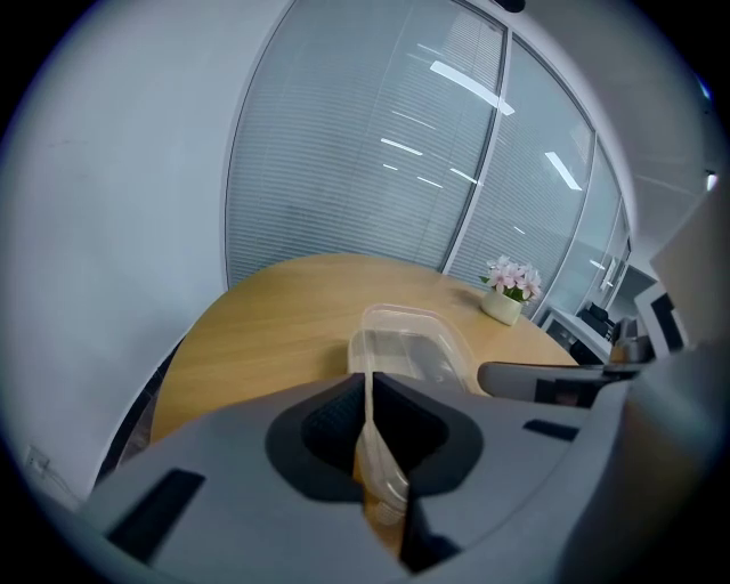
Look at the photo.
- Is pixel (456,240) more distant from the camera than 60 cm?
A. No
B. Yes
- B
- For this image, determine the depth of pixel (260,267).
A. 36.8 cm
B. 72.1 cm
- B
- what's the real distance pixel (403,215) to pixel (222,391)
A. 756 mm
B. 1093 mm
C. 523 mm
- A
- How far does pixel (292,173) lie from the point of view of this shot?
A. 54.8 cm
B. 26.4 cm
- A
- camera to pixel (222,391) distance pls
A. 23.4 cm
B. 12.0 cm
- B
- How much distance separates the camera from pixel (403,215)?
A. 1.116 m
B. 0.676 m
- B
